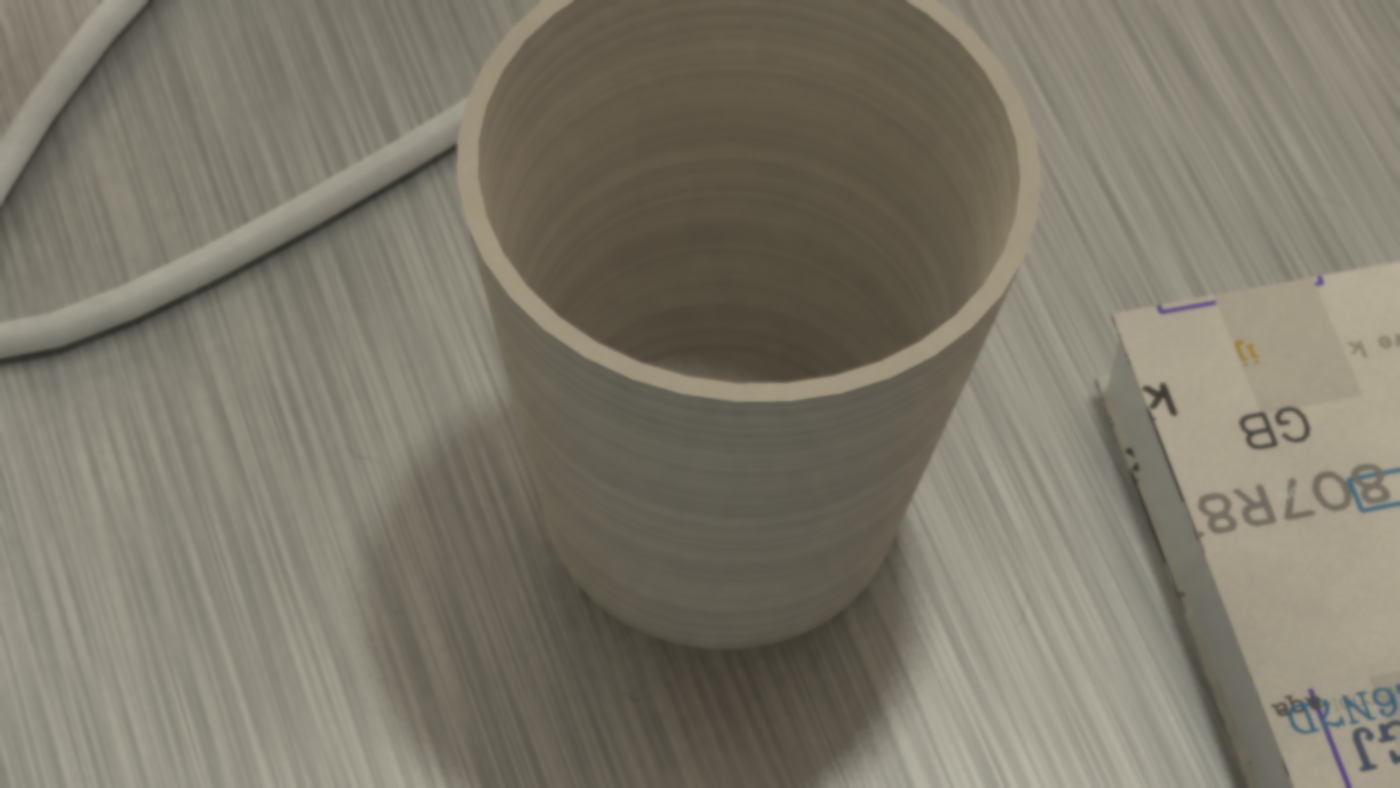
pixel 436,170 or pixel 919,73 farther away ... pixel 436,170
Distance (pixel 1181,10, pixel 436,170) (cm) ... 14.2
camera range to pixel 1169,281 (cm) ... 57.6
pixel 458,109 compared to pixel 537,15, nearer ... pixel 537,15
